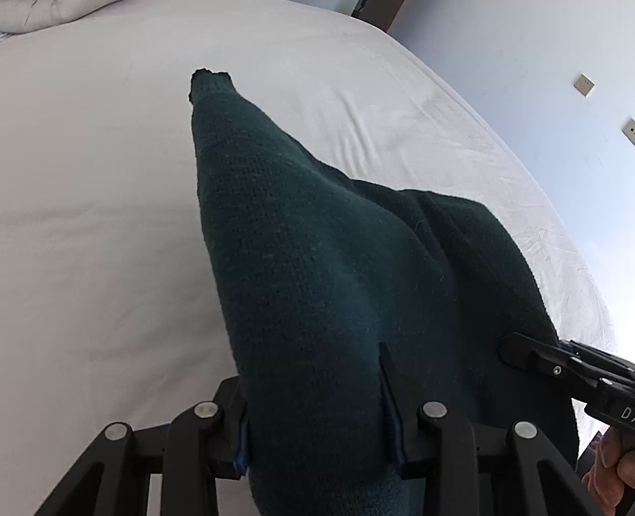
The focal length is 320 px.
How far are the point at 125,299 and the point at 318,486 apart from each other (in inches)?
7.22

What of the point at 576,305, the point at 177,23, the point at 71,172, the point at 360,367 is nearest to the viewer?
the point at 360,367

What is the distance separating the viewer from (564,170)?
0.990m

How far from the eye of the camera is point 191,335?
7.62 inches

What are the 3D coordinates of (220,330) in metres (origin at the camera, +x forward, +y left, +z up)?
(0.204, 0.067, -0.050)

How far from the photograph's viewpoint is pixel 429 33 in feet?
4.798

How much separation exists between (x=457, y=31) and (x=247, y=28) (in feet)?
4.673

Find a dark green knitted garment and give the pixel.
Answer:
(319,272)

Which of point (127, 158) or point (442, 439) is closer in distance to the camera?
point (442, 439)

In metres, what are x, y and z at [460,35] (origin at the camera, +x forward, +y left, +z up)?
(1.290, -0.799, 1.253)

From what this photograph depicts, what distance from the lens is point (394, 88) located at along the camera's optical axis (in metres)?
0.591

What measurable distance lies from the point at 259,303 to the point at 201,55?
1.705 ft

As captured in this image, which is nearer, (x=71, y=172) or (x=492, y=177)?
(x=71, y=172)

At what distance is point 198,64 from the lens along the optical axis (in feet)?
1.309

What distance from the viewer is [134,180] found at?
0.246 m

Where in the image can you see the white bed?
[37, 220]

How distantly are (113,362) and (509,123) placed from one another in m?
1.622

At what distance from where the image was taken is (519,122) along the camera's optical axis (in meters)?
1.138

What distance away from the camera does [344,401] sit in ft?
0.256
